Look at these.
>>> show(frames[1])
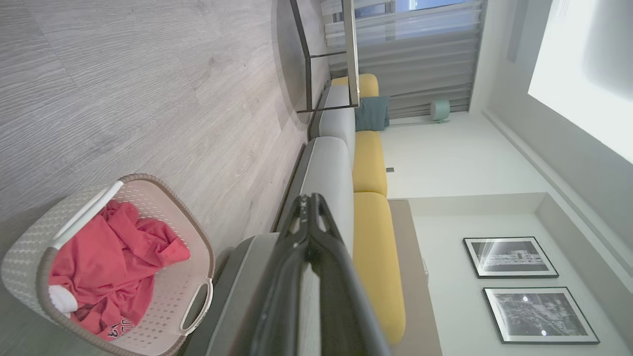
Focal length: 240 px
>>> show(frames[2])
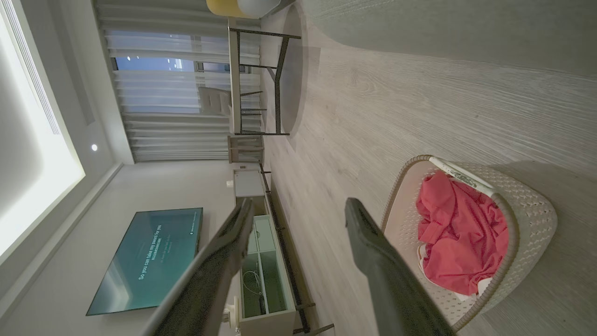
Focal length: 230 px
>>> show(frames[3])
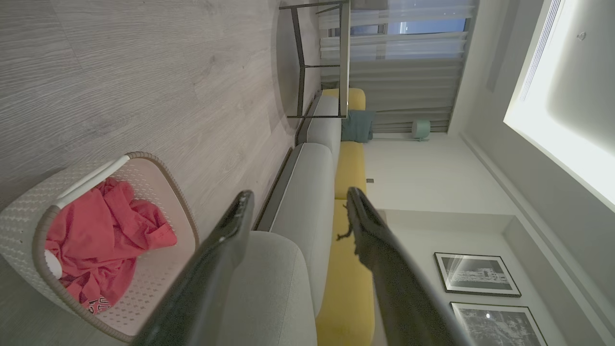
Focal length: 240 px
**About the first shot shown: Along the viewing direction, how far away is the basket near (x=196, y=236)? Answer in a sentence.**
The distance between the lens and the basket near (x=196, y=236) is 0.51 m.

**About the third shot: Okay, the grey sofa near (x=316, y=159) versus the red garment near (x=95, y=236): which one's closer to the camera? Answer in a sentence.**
Checking the grey sofa near (x=316, y=159) against the red garment near (x=95, y=236), the one with less depth is the red garment.

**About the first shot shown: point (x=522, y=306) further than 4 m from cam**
No

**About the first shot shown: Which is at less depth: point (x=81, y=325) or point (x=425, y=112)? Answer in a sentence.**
Between point (x=81, y=325) and point (x=425, y=112), the lens is nearest to point (x=81, y=325).

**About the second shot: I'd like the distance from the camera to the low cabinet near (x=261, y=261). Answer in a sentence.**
The low cabinet near (x=261, y=261) appears at a camera distance of 1.91 m.

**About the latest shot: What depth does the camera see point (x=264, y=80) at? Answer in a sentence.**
From where the picture was taken, point (x=264, y=80) is about 1.32 m away.

